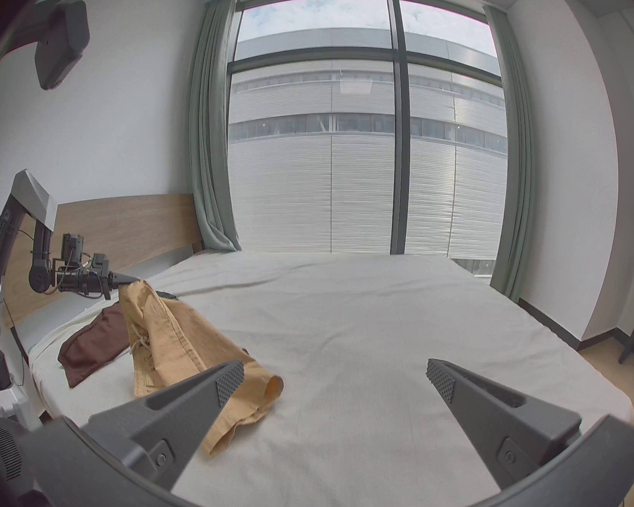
Say how far the point at (283, 405) is from the point at (492, 364). In centimeters, please. Around 50.4 cm.
Can you tell if the point at (274, 114) is closer to the camera than the point at (492, 364)? no
For this image, is the camera closer to the point at (283, 405) or not, when compared with the point at (450, 248)? yes
